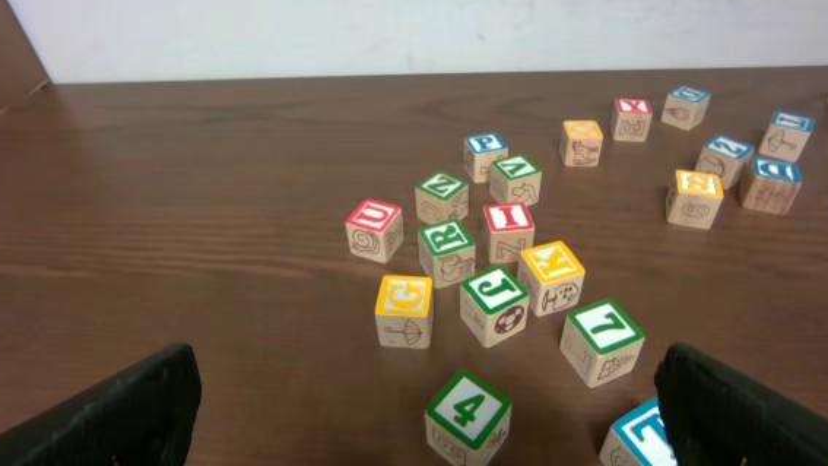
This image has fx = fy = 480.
**Question:** Where is the block at [373, 222] vertically in the frame compared to the cube at [603, 339], up or down?
A. down
B. up
**Answer:** B.

**Question:** Relative to the cube at [603, 339], which way is the block at [373, 222] in the photo: right or left?
A. left
B. right
**Answer:** A.

**Question:** Hey, can you tell me if the block at [373, 222] is narrower than 69 mm?
A. No
B. Yes
**Answer:** B.

**Question:** Is the width of the cube at [603, 339] smaller than 20 mm?
A. No
B. Yes
**Answer:** A.

